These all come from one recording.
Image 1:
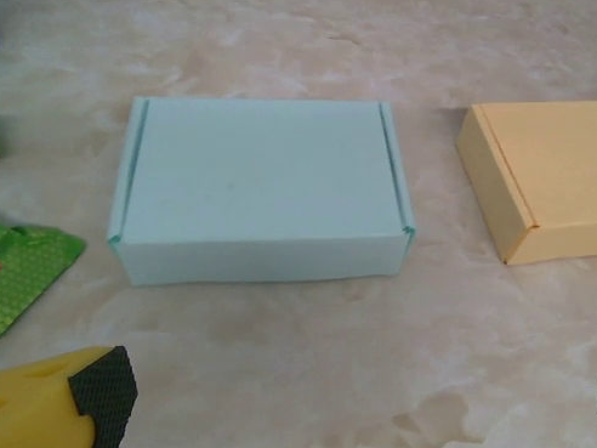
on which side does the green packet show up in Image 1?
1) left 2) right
1
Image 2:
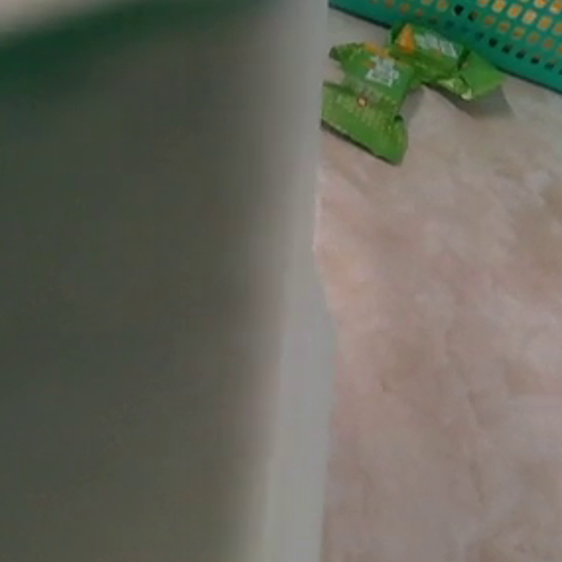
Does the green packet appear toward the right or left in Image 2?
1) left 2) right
2
